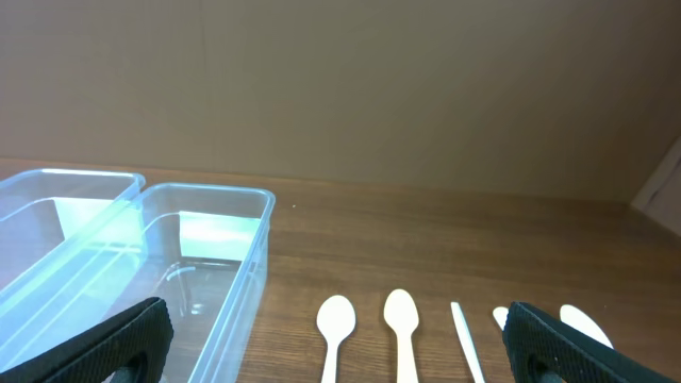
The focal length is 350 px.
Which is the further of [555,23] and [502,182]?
[502,182]

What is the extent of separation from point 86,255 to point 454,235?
431 millimetres

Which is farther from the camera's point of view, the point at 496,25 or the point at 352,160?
the point at 352,160

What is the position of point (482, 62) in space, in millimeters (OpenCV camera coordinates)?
(223, -197, 528)

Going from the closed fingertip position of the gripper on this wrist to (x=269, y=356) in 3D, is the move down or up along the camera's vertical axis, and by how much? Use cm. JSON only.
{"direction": "down", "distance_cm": 10.6}

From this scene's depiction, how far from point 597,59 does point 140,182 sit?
2.130 ft

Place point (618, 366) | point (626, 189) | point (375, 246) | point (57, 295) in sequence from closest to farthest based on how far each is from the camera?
point (618, 366) → point (57, 295) → point (375, 246) → point (626, 189)

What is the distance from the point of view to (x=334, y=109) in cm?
57.4

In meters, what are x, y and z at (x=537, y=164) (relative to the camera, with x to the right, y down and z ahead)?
(0.352, -0.046, 0.602)

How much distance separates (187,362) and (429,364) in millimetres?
202

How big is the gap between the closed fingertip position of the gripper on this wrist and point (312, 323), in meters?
0.250

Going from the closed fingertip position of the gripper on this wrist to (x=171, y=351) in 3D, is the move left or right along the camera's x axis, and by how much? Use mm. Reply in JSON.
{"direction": "left", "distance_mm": 139}

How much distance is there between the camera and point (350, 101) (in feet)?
1.862

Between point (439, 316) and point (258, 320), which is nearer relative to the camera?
point (258, 320)

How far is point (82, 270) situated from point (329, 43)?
429mm

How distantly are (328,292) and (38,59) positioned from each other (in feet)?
1.998

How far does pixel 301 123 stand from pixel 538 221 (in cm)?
41.8

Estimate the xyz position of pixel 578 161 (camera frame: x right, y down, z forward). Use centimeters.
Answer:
(42.1, -5.1, 59.7)

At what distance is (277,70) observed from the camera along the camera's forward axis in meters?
0.552

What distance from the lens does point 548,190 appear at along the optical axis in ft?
2.054

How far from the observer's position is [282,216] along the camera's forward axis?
1.647 ft

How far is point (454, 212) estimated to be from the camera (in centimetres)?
55.6

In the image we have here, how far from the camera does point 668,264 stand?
463mm

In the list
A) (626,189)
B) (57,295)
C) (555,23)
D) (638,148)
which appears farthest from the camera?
(626,189)

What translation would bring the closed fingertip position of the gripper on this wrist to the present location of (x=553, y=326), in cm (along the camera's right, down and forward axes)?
(4.8, -0.5, -1.9)

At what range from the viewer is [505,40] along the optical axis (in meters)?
0.514

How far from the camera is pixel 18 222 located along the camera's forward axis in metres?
0.344
